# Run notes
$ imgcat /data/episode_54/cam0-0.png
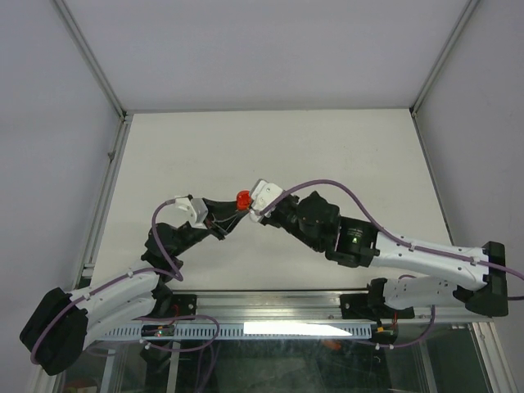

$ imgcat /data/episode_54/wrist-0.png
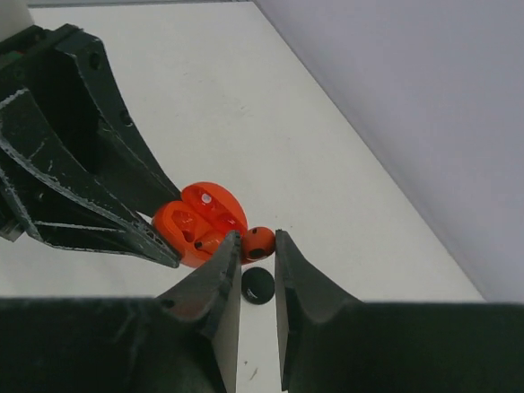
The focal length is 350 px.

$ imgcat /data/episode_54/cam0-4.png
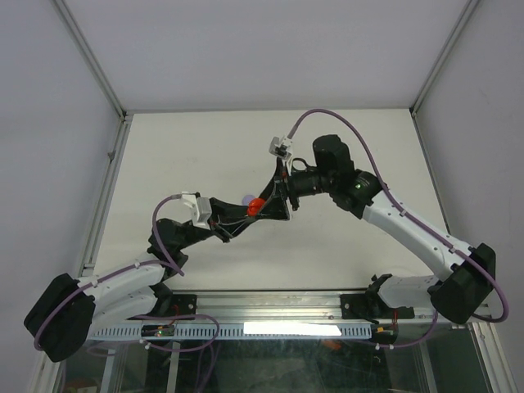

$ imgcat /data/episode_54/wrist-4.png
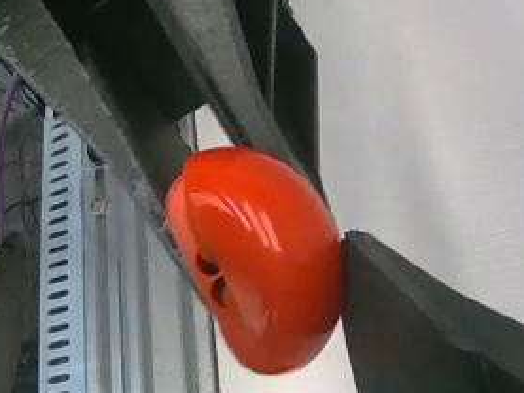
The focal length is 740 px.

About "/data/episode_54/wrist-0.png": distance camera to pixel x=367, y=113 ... 0.725 metres
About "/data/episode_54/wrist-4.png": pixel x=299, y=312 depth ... 0.145 metres
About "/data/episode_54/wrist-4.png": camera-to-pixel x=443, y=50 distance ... 0.442 metres
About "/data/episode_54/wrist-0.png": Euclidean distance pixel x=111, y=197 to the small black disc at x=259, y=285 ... 0.306 metres
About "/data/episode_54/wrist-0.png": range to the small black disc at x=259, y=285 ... 0.451 metres
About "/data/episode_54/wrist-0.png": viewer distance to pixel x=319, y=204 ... 0.591 metres
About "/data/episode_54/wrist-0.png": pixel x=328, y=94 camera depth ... 0.769 metres
